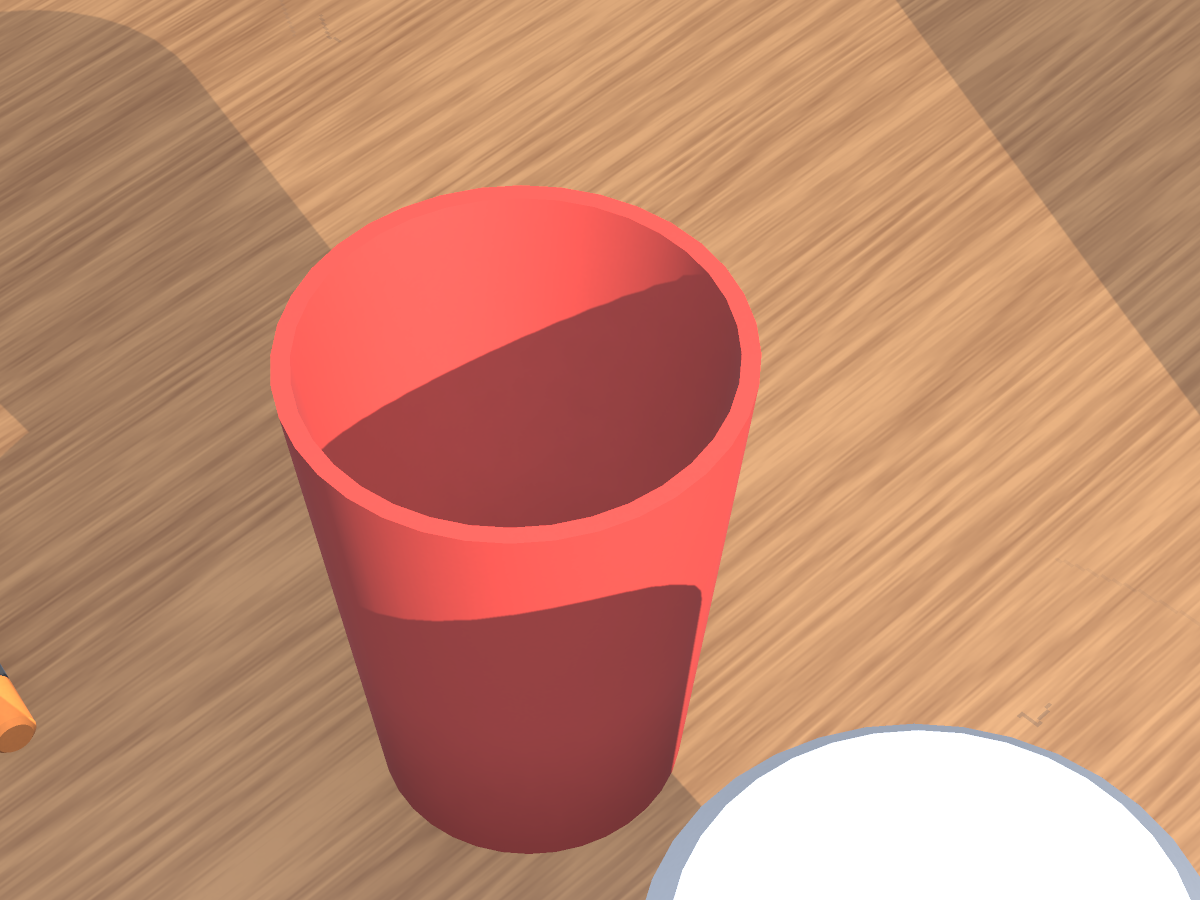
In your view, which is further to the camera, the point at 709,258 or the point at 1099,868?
the point at 709,258

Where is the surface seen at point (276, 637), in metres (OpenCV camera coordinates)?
(-0.058, 0.034, 0.551)

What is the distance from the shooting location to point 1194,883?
0.39 metres

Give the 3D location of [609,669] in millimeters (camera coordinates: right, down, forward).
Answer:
(1, 34, 476)

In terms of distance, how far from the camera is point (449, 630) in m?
0.46

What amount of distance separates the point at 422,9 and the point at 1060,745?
23.0 centimetres

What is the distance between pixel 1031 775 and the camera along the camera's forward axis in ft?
1.29

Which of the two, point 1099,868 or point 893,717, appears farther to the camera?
point 893,717

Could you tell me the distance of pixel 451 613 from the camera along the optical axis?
459 millimetres

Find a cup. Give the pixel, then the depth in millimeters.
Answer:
(512, 424), 519 millimeters

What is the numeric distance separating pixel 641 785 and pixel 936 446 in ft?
0.34

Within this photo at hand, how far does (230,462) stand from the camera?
579mm

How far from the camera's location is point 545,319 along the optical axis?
50.4 centimetres

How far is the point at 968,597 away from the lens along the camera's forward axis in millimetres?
555

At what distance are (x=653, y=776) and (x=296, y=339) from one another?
0.337ft

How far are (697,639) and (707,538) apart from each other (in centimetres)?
3.4

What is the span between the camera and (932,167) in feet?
2.07

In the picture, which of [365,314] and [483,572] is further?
[365,314]
